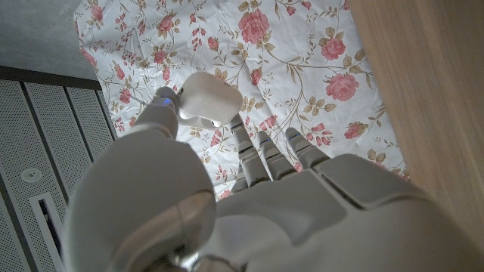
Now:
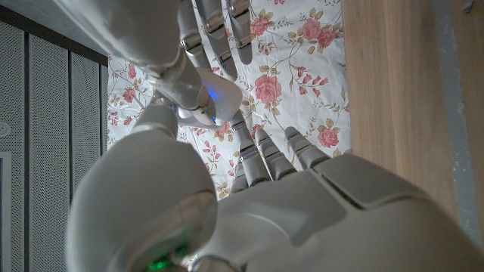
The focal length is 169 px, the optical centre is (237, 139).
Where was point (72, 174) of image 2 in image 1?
hidden
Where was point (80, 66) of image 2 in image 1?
[78, 97]
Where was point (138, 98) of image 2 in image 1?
[134, 95]
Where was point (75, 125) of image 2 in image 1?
[94, 152]
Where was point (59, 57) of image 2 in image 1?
[56, 93]
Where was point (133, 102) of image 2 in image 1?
[131, 101]
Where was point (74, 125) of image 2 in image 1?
[93, 153]
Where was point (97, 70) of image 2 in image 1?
[94, 96]
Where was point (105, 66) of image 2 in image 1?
[100, 90]
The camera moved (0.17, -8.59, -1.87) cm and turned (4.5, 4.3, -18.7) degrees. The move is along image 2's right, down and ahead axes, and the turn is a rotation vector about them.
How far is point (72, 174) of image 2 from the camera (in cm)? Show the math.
Same point in image 1: hidden, so can't triangulate
Depth by eye ≈ 111.3 cm
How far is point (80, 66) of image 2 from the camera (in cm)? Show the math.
Same point in image 1: (78, 97)
Lens distortion: small, but non-square pixels can throw off triangulation
Depth by eye ≈ 121.0 cm
